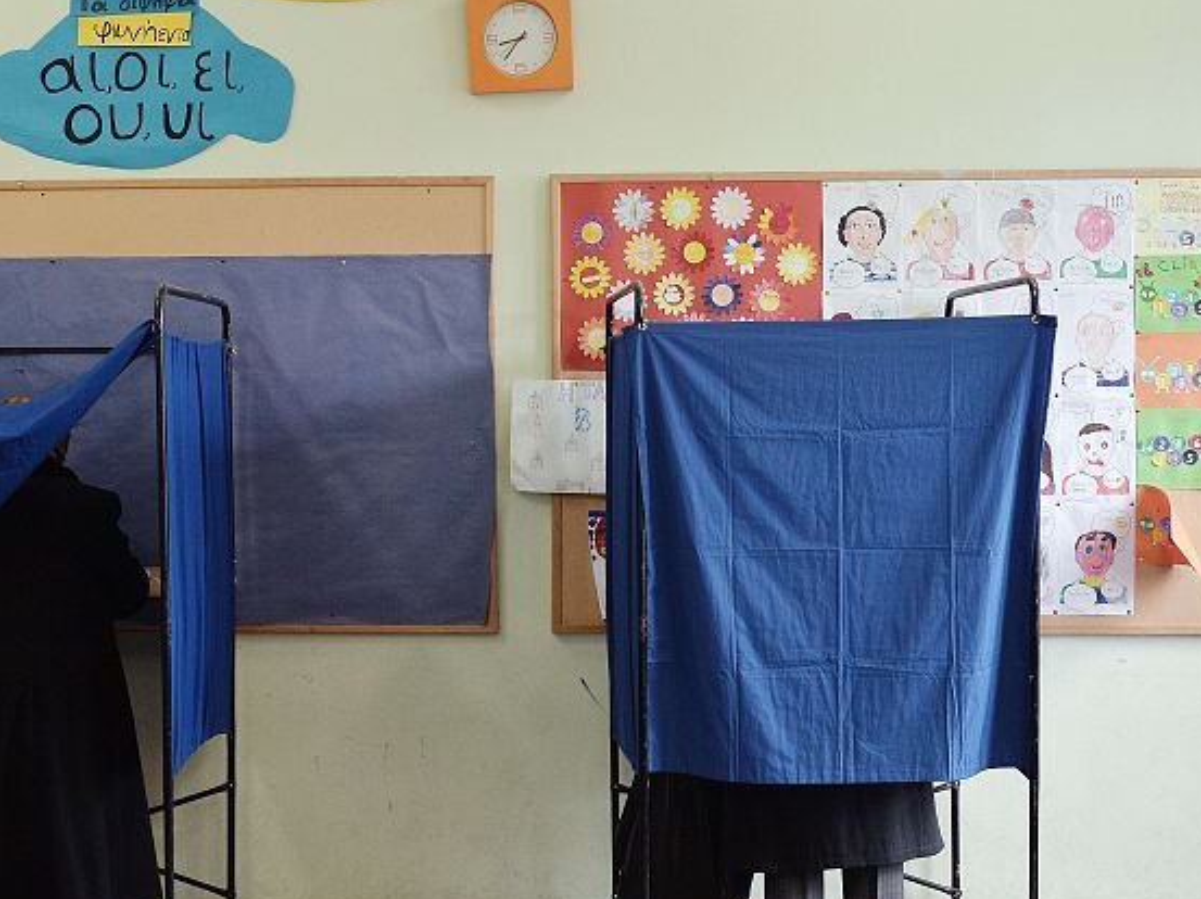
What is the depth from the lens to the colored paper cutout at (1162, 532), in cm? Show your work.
Edge pixels: (1140, 485), (1166, 567)
Actual span parallel to the image plane ≈ 20.8 cm
Span in the image = sqrt((1166 - 1140)^2 + (567 - 485)^2) = 86 px
Focal length ≈ 1560 px
Depth = focal length * actual span / span in the image = 1560 * 20.8 / 86 = 377.3 cm
